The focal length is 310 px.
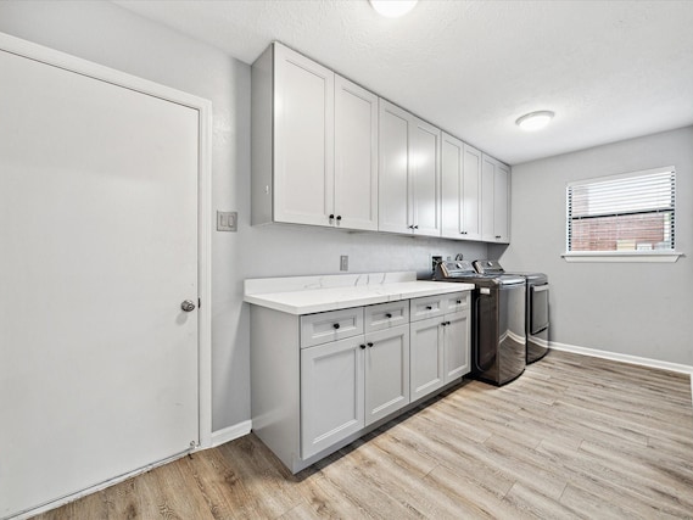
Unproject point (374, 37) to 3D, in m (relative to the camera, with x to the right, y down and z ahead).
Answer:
(0.16, -1.31, 1.82)

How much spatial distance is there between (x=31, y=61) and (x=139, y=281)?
1062 mm

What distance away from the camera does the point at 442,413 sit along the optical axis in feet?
7.52

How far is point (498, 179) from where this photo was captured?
410 cm

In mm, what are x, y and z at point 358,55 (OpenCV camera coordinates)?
(76, -1313, 1983)

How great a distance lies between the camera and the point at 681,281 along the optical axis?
3171mm

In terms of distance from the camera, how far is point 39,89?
4.37 ft

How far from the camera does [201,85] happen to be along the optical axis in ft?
6.06

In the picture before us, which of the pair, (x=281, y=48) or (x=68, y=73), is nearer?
(x=68, y=73)

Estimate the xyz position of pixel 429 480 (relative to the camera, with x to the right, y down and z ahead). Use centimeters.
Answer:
(42, 113, 159)

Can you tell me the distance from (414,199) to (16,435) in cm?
286

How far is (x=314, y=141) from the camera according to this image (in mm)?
2034

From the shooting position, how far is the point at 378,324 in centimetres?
195

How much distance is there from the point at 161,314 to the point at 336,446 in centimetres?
126

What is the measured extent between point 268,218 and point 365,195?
0.84 meters

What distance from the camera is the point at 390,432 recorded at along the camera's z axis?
2029 mm

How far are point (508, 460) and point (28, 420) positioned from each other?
2384 millimetres

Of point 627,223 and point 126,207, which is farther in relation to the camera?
point 627,223

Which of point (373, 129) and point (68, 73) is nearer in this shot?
point (68, 73)

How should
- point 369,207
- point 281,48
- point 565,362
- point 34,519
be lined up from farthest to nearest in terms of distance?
1. point 565,362
2. point 369,207
3. point 281,48
4. point 34,519

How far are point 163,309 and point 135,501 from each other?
35.1 inches

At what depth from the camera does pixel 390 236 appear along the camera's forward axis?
2993mm

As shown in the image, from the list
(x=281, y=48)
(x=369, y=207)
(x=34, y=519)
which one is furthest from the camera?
(x=369, y=207)
